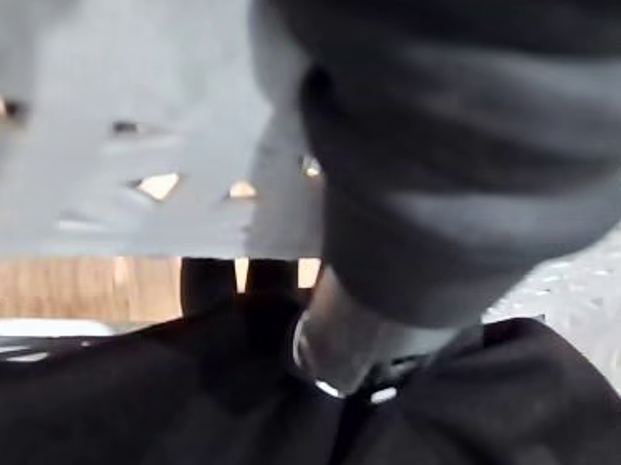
> is point (318, 124) further away than 9.7 centimetres from cam
No
> What is the distance between the camera and point (242, 381)? (in centimetres)
About 12.3 centimetres
> What's the length of the vector from point (86, 445) to point (242, 381)? (in centimetres)
About 4.0 centimetres
> How far is point (274, 388) from me, looking through this camera? (in centimetres)
About 12.4 centimetres
> What's the depth to point (464, 290)? (in centimetres)
About 7.3 centimetres
> Taking depth into account, what's the distance between point (274, 388) and point (464, 290)? (in centimetres)
About 6.7 centimetres
